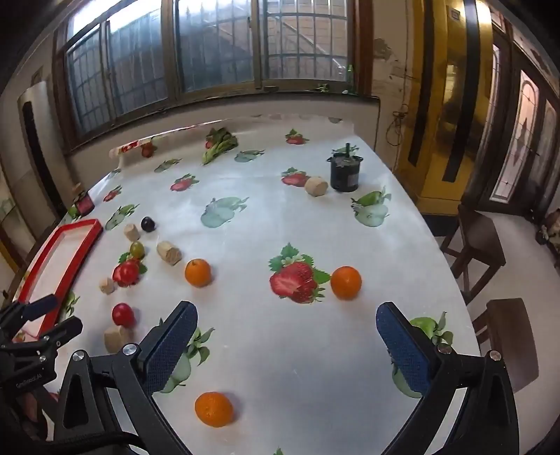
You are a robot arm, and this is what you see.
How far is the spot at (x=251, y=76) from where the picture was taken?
about 115.6 centimetres
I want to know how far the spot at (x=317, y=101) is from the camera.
about 113.4 centimetres
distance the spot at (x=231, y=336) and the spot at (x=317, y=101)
about 136.8 centimetres
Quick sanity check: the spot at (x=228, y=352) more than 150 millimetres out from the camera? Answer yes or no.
yes
